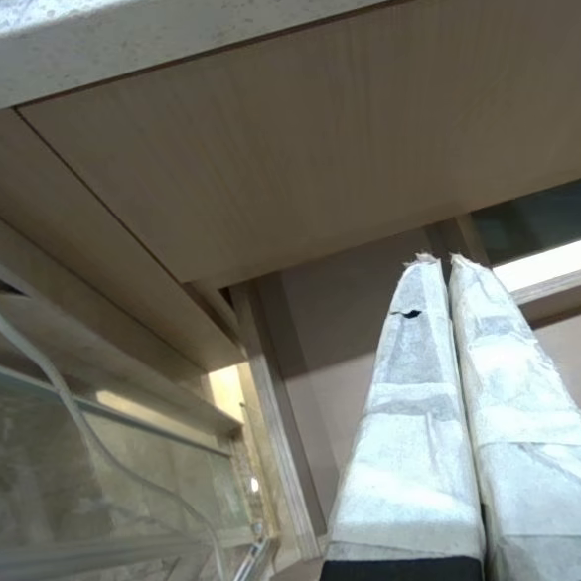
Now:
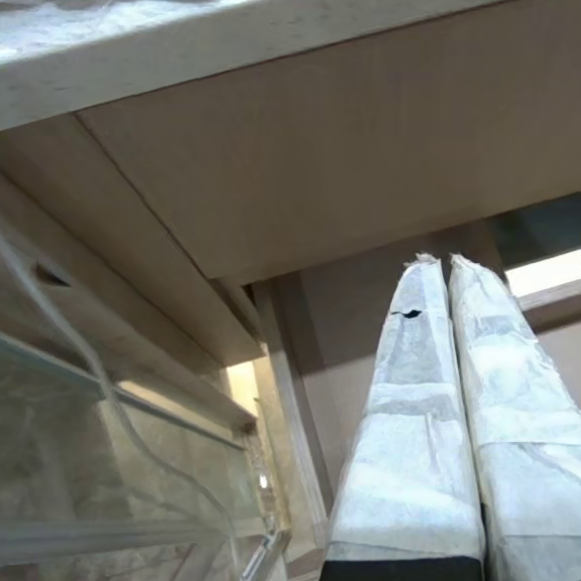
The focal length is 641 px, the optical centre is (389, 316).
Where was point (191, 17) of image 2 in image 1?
[130, 0]
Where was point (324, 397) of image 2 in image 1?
[308, 402]
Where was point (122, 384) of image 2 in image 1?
[96, 396]
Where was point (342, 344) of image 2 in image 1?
[324, 347]
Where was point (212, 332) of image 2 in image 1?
[190, 337]
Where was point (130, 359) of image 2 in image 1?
[101, 368]
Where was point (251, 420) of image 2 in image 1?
[237, 426]
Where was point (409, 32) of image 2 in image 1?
[376, 16]
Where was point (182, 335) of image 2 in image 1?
[157, 341]
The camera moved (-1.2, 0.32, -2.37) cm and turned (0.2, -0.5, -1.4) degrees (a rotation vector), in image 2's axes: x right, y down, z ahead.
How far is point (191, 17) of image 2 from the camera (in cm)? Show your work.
Same point in image 1: (130, 0)
Lens distortion: small
Without the rotation = (130, 0) rotated by (-0.2, 0.5, 1.4) degrees = (145, -2)
Disparity in x = 145 - 191 = -46 px
Pixels from centre = 145 - 389 = -244 px
Depth = (focal length · move right - pixels from centre · move ahead) / disparity = (641 · (-1.2) - (-244) · (-2.37)) / (-46) = (-769.2 - 578.28) / (-46) = -1347.48 / (-46) = 29.3 cm
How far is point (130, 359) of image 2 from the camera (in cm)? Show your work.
Same point in image 1: (101, 368)
Lens distortion: small
Without the rotation = (101, 368) rotated by (-0.2, 0.5, 1.4) degrees = (106, 363)
Disparity in x = 106 - 130 = -24 px
Pixels from centre = 106 - 389 = -283 px
Depth = (focal length · move right - pixels from centre · move ahead) / disparity = (641 · (-1.2) - (-283) · (-2.37)) / (-24) = (-769.2 - 670.71) / (-24) = -1439.91 / (-24) = 60.0 cm
